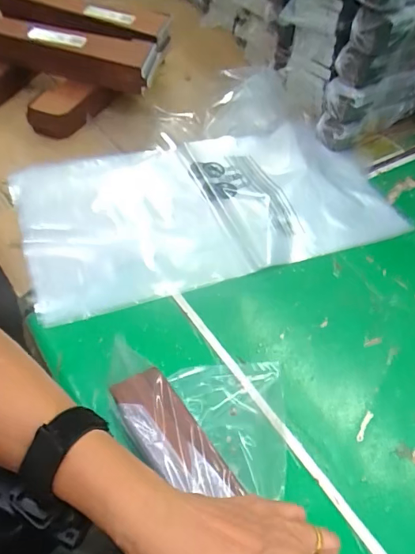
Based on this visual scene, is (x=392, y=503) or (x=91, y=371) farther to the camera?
(x=91, y=371)

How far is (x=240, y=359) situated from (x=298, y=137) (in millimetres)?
391

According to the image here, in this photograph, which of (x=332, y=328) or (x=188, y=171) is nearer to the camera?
(x=332, y=328)

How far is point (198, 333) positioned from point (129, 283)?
0.100 metres

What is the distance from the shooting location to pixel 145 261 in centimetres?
53.6

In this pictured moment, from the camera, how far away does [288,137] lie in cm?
68.7

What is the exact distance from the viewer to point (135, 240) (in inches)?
21.60

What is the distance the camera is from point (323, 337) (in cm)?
49.6

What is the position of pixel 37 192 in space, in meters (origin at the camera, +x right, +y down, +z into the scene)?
(-0.225, -0.112, 0.595)

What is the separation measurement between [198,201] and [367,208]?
235mm

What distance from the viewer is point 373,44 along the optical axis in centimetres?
59.6

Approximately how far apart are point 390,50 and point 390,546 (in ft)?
1.911

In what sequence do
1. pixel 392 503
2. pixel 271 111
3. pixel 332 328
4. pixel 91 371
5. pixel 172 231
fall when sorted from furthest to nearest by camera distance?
pixel 271 111 → pixel 172 231 → pixel 332 328 → pixel 91 371 → pixel 392 503

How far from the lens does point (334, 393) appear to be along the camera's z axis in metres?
0.453

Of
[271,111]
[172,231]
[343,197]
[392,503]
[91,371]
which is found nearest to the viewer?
[392,503]

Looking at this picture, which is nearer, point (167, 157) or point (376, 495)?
point (376, 495)

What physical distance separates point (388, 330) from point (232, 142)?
0.374 metres

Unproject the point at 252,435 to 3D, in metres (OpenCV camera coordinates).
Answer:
(0.042, 0.148, 0.416)

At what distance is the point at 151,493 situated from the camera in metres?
0.265

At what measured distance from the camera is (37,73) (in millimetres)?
682

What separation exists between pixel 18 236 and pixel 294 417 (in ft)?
1.236

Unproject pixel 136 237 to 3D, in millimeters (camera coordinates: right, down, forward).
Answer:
(-87, -48, 551)

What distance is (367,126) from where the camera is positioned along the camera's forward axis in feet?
2.320
